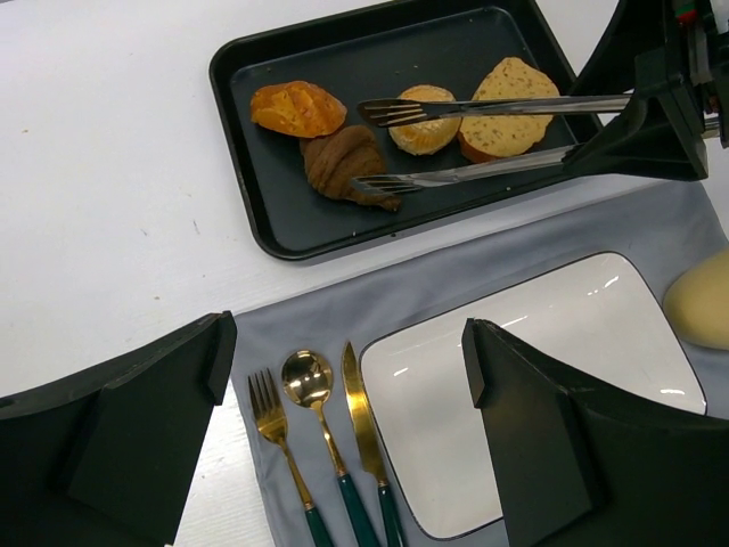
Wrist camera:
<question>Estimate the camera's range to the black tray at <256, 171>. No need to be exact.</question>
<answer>approx. 421 mm</answer>
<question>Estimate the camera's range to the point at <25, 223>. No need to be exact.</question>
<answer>approx. 404 mm</answer>
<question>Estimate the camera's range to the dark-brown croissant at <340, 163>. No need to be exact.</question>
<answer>approx. 378 mm</answer>
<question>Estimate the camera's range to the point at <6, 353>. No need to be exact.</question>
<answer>approx. 372 mm</answer>
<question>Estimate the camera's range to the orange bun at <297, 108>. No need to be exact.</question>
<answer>approx. 374 mm</answer>
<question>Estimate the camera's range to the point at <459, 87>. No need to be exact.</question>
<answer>approx. 454 mm</answer>
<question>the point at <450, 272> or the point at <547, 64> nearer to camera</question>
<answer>the point at <450, 272></answer>
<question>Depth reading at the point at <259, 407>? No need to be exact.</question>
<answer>approx. 361 mm</answer>
